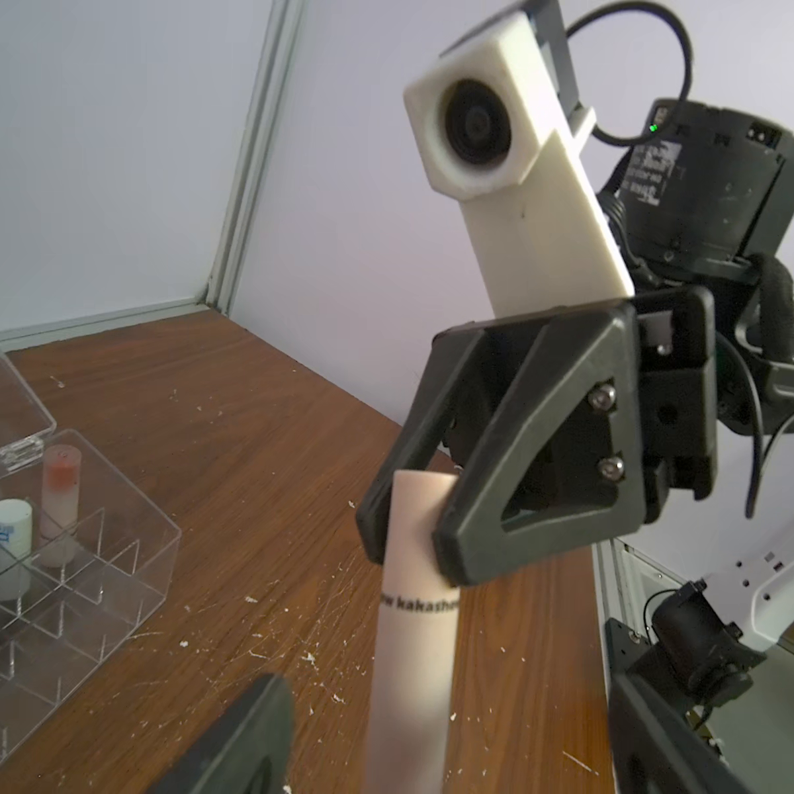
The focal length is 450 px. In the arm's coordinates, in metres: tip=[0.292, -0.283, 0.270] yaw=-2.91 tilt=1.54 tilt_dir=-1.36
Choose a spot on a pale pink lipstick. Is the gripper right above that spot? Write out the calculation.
Pale pink lipstick: at (417, 660)
Spot straight below the gripper: (435, 699)
Error right in the image ~ -0.006 m
Error up in the image ~ 0.005 m
Image right, in the arm's axes = (cos(yaw), sin(yaw)) = (cos(-2.91), sin(-2.91)) = (-0.973, -0.230)
Image up, in the arm's axes = (-sin(yaw), cos(yaw)) = (0.230, -0.973)
Move = error right * image right + error up * image up = -0.006 * (-0.973, -0.230) + 0.005 * (0.230, -0.973) = (0.007, -0.003) m
Target = tip + move = (0.292, -0.283) + (0.007, -0.003) = (0.299, -0.286) m
Distance to move = sqrt(0.007**2 + (-0.003)**2) = 0.008 m
Lined up (within 0.02 m)? 0.008 < 0.02, so yes
